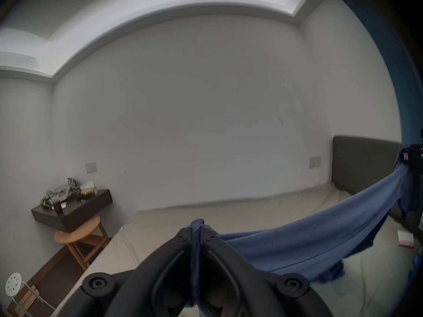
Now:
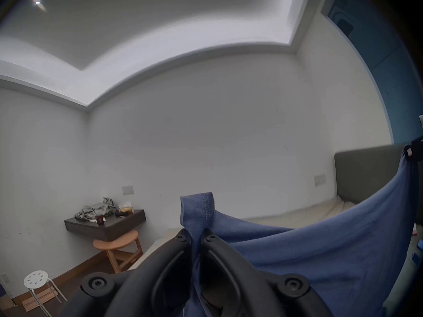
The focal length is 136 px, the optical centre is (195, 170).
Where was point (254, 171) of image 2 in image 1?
[240, 144]
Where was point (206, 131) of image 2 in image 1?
[181, 91]
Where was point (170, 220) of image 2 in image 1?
[142, 200]
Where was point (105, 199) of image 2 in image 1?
[69, 179]
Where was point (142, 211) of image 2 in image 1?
[107, 191]
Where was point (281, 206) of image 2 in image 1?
[270, 188]
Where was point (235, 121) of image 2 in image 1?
[219, 81]
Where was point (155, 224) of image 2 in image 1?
[123, 206]
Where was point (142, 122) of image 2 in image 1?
[106, 85]
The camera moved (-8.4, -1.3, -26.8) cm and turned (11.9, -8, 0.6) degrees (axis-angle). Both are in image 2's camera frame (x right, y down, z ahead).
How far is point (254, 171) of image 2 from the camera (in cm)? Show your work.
Same point in image 1: (240, 144)
Lens distortion: small
With the camera's turn undone = (240, 144) rotated by (-11.9, 8, -0.6) degrees = (261, 171)
Disparity in x = 261 − 254 = 7 px, too small to triangulate
Depth ≈ 123.8 cm
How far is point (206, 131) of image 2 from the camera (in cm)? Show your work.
Same point in image 1: (181, 91)
Lens distortion: too large to triangulate
Depth ≈ 132.5 cm
